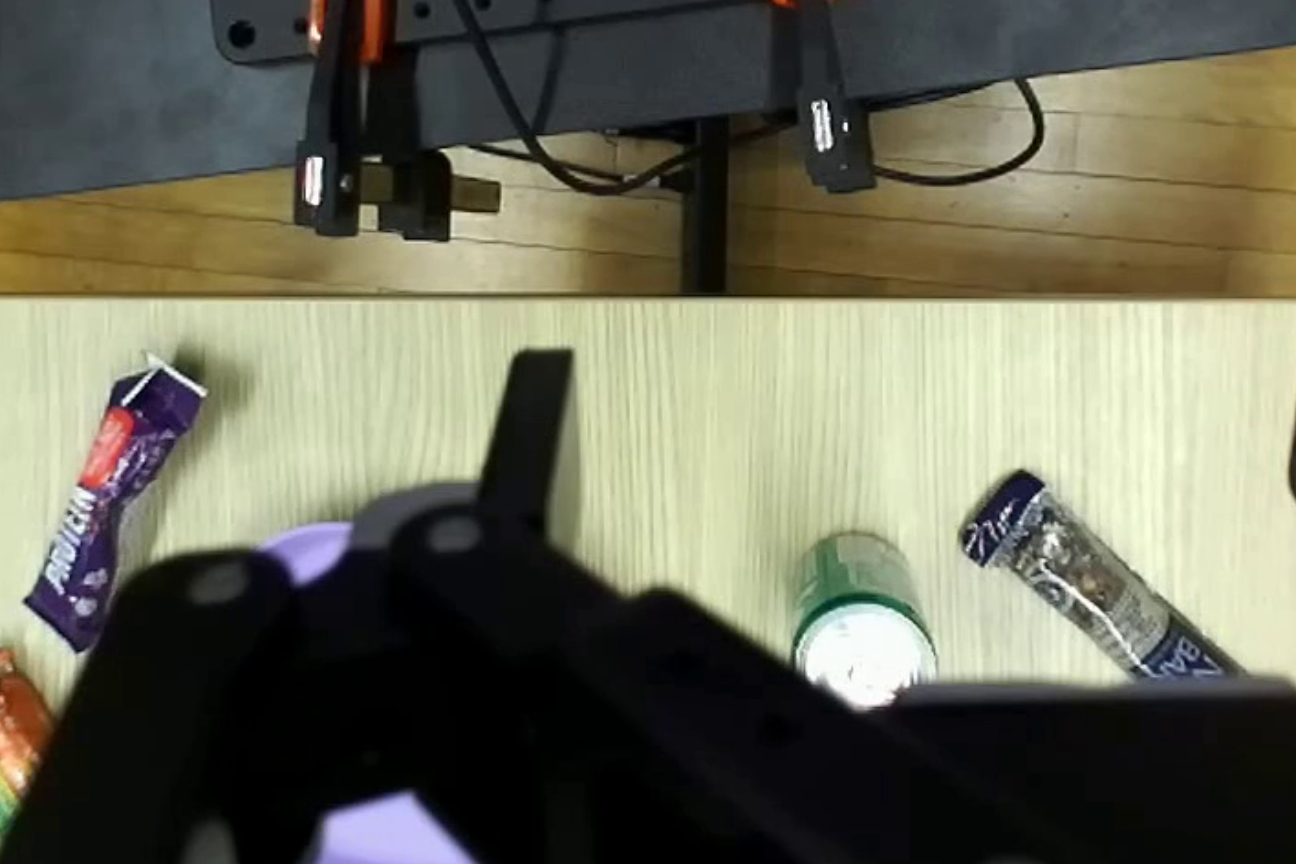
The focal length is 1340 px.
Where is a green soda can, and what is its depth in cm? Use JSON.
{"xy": [857, 581], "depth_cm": 52.9}
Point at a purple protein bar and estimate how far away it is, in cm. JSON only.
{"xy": [114, 502], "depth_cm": 61.1}
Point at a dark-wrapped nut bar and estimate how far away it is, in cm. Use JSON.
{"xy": [1091, 581], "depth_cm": 57.8}
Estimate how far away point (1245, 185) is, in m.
1.273
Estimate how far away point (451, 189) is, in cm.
64.3
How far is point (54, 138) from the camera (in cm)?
57.0
